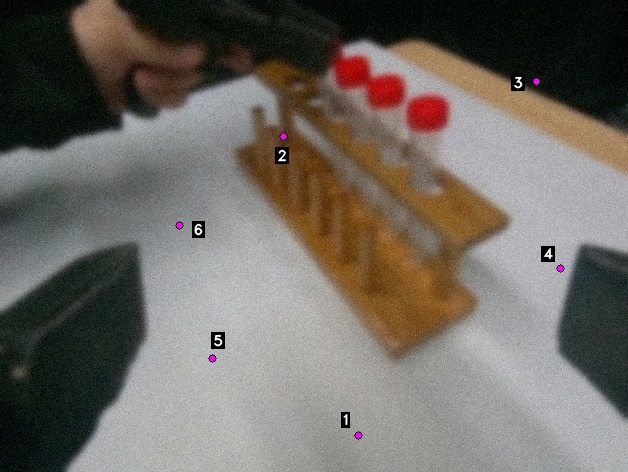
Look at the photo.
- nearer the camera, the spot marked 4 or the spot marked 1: The spot marked 1
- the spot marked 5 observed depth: 264 mm
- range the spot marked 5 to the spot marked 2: 217 mm
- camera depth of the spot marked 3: 1417 mm
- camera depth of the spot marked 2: 397 mm
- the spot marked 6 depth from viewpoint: 350 mm
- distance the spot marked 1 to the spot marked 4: 189 mm
